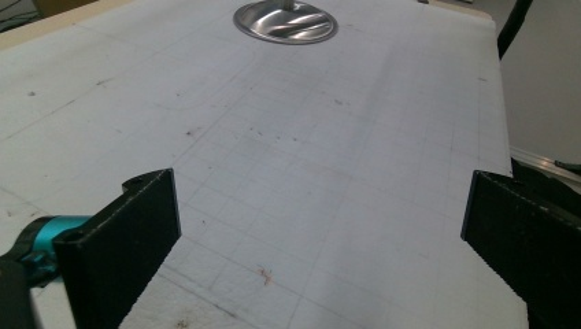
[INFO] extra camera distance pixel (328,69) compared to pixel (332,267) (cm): 16.1
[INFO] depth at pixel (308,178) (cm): 22.8
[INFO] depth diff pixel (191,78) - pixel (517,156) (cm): -91.1
